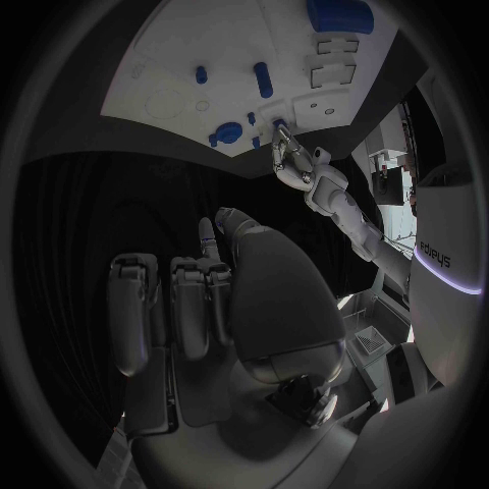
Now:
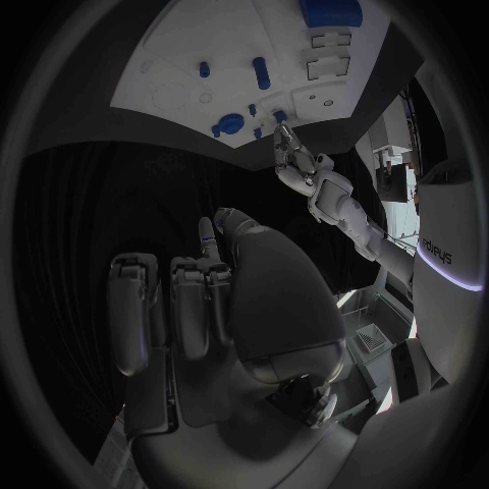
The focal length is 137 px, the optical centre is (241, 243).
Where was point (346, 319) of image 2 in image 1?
[345, 321]
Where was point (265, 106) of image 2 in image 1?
[264, 114]
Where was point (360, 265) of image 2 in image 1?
[357, 268]
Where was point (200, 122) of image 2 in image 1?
[196, 131]
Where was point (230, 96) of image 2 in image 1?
[229, 104]
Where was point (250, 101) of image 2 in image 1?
[249, 109]
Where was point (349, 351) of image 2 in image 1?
[349, 355]
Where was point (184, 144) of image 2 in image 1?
[180, 153]
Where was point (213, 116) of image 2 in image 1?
[210, 125]
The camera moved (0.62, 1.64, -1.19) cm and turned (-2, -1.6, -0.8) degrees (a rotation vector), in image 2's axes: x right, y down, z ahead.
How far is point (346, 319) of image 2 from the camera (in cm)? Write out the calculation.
Match in image 1: (345, 321)
Lens distortion: too large to triangulate
Depth by eye ≈ 227.5 cm
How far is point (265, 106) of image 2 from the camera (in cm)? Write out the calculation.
Match in image 1: (264, 114)
Lens distortion: too large to triangulate
Depth by eye ≈ 23.2 cm
